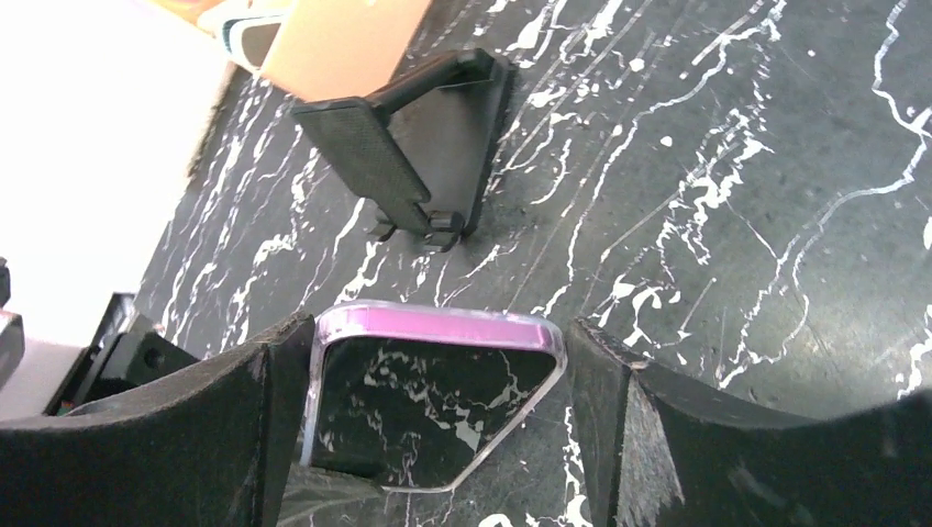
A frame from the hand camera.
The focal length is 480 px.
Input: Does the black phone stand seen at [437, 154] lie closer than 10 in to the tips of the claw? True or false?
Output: True.
